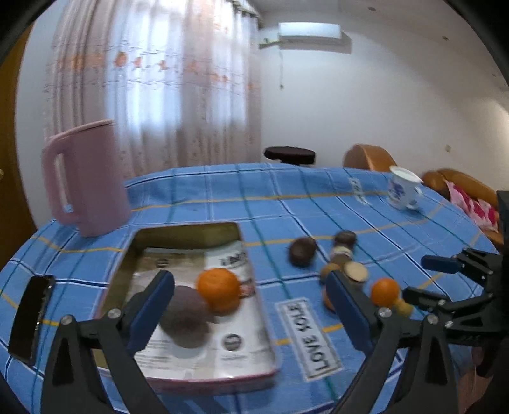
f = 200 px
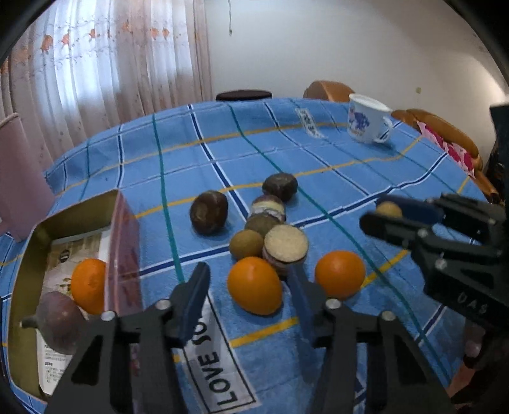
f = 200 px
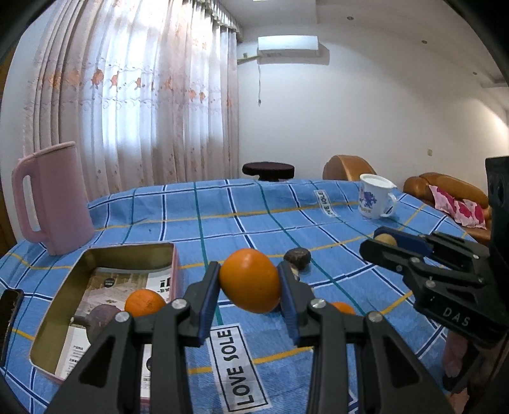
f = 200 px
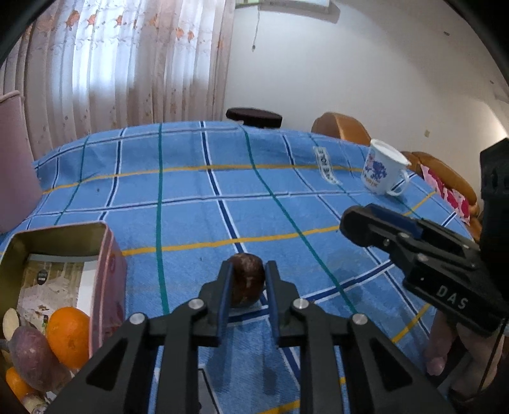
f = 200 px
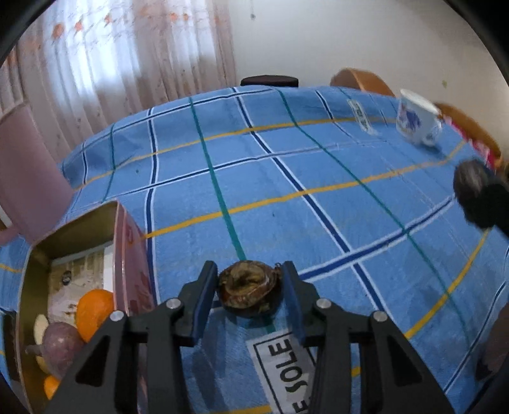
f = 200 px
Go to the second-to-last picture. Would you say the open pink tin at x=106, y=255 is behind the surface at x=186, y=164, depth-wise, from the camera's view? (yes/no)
No

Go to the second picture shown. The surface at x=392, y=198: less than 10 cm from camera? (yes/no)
No

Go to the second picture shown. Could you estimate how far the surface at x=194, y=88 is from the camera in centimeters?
Looks like 167.4 cm.

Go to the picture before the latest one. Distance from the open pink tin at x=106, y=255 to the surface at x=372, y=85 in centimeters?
Estimated: 282.4 cm.

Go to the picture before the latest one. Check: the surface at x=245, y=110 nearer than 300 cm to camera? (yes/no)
Yes

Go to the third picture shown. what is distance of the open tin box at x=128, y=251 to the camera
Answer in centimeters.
About 23.1 cm.

